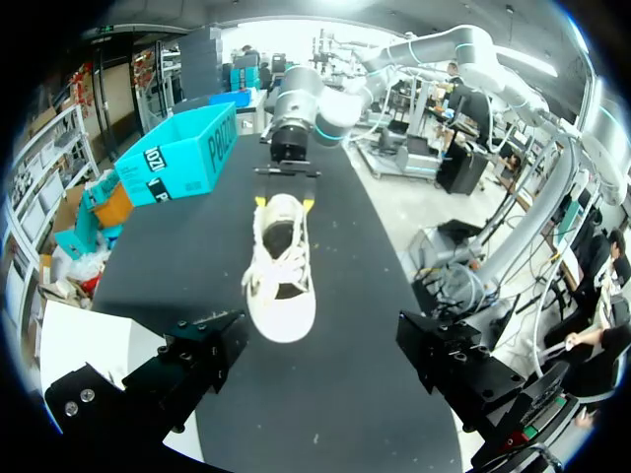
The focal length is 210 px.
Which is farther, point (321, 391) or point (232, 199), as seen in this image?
point (232, 199)

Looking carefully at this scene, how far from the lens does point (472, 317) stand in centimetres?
75.1

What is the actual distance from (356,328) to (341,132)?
471mm

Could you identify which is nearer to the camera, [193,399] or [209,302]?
[193,399]

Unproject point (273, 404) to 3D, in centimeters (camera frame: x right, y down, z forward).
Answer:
(-6.2, 21.3, 20.9)

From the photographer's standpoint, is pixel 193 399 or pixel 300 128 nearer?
pixel 193 399

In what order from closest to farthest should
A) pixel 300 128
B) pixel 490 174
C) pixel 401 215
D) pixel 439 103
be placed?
pixel 300 128, pixel 401 215, pixel 439 103, pixel 490 174

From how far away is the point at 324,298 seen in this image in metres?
0.324

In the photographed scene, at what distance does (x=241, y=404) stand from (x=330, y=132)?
0.599 meters

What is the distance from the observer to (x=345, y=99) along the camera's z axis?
0.439 meters

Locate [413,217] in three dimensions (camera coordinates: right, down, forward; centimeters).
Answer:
(77.4, -21.1, 161.3)

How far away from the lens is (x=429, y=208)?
68.09 inches

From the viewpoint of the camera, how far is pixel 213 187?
19.13 inches

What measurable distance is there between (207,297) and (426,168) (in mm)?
2259

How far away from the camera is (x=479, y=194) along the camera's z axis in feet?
7.025

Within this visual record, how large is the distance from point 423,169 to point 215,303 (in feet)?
7.370

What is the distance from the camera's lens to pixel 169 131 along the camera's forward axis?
0.563m

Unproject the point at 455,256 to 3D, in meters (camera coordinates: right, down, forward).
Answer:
(0.741, 0.077, 0.981)

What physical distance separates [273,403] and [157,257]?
35.0 cm

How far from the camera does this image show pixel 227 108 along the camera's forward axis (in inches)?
20.96

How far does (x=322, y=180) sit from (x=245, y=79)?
73.20 inches

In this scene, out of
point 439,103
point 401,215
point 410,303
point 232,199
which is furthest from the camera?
point 439,103

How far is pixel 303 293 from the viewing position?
26.6 cm
